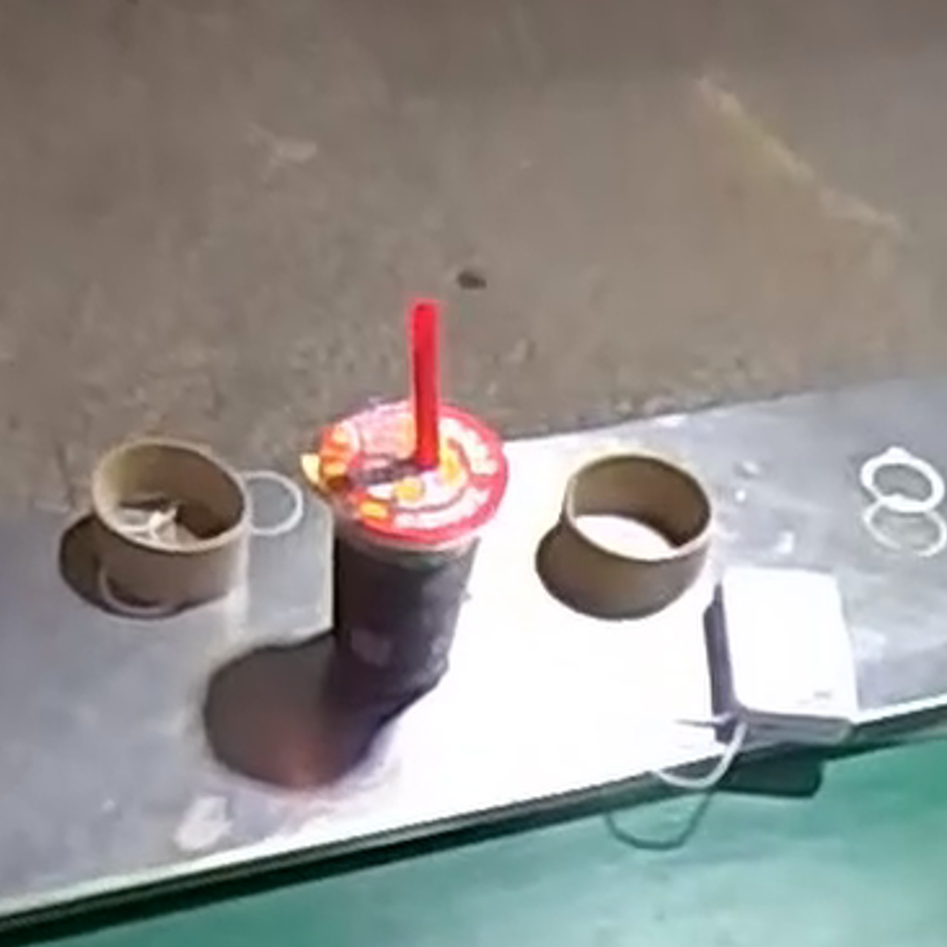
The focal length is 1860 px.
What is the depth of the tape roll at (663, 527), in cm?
101.1
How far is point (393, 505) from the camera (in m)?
0.851
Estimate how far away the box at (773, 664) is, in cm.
97.4
